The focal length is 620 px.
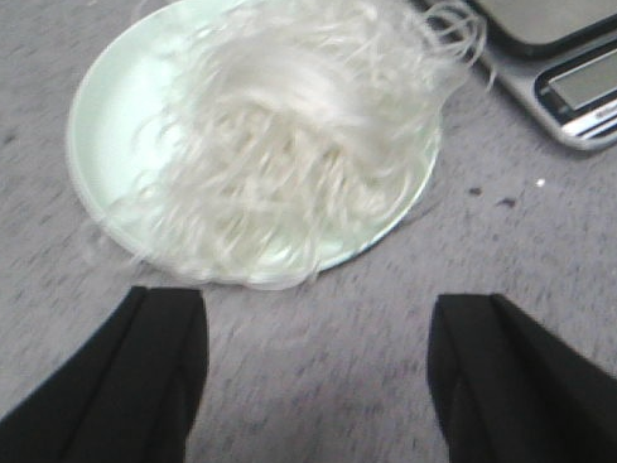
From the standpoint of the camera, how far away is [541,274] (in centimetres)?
29.0

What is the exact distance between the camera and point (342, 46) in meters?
0.264

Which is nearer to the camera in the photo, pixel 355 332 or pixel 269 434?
pixel 269 434

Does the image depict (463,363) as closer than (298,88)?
Yes

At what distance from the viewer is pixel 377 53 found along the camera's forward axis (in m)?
0.275

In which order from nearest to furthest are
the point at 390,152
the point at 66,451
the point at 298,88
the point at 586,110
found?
1. the point at 66,451
2. the point at 298,88
3. the point at 390,152
4. the point at 586,110

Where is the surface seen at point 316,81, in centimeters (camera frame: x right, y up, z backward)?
(0.3, 6.2, -25.1)

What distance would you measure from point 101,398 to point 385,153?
201 mm

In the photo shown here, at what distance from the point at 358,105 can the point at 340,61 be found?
2.1 cm

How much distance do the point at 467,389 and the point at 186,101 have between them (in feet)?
0.662

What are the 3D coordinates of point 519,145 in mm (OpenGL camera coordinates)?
(113, 46, -327)

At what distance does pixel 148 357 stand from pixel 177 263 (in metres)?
0.175

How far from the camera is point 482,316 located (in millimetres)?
106

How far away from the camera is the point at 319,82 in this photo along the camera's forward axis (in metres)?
0.252

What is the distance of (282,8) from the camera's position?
0.948 ft

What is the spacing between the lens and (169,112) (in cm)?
32.8

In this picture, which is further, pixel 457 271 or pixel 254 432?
pixel 457 271

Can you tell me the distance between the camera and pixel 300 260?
0.267 m

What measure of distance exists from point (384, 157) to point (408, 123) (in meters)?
0.021

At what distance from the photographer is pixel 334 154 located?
0.256 m

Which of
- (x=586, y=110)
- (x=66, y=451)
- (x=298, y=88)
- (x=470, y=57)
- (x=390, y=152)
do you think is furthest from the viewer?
(x=470, y=57)

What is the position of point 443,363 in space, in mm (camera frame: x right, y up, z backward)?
(23, -22, -105)

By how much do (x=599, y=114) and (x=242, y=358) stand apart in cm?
21.5
